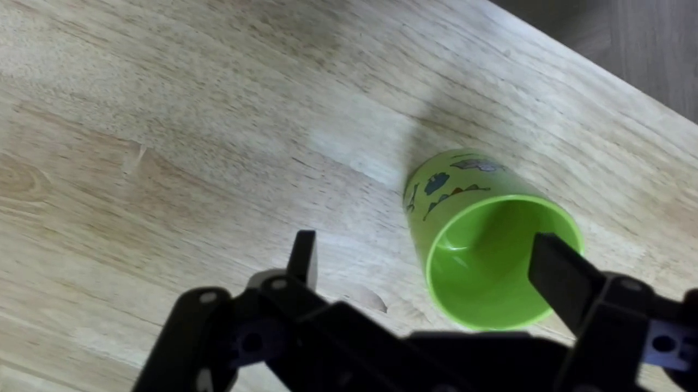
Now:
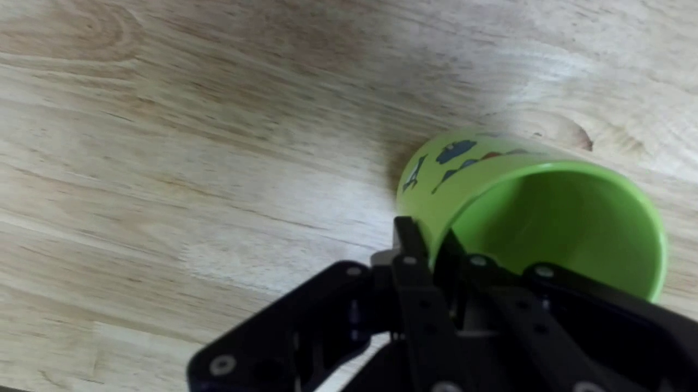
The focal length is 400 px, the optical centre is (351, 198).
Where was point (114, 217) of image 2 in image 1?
[21, 300]
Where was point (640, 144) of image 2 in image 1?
[422, 313]
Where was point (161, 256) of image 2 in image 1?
[56, 330]
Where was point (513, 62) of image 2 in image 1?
[331, 248]
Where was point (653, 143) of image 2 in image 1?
[432, 315]
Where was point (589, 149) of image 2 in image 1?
[384, 311]
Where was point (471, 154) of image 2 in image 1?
hidden
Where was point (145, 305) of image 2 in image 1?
[41, 360]
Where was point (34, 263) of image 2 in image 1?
out of view
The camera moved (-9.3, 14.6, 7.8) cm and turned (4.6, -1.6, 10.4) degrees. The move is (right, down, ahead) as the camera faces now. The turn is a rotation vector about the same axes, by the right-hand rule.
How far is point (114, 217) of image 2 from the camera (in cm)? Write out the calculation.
Match in image 1: (21, 300)
Lens distortion: small
Corrected for the turn = (21, 300) rotated by (-4.6, 1.6, -10.4) degrees = (57, 390)
Parallax in y = 390 - 217 = 173 px
Pixels from centre = 390 - 198 = 192 px
Depth = (focal length * move down - pixels from centre * move ahead) / parallax = (400 * 14.6 - 192 * 7.8) / 173 = (5840 - 1497.6) / 173 = 4342.4 / 173 = 25.1 cm
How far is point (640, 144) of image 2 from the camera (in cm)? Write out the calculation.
Match in image 1: (422, 313)
Lens distortion: small
Corrected for the turn = (422, 313) rotated by (-4.6, 1.6, -10.4) degrees = (459, 333)
Parallax in y = 333 - 144 = 189 px
Pixels from centre = 333 - 198 = 135 px
Depth = (focal length * move down - pixels from centre * move ahead) / parallax = (400 * 14.6 - 135 * 7.8) / 189 = (5840 - 1053) / 189 = 4787 / 189 = 25.3 cm
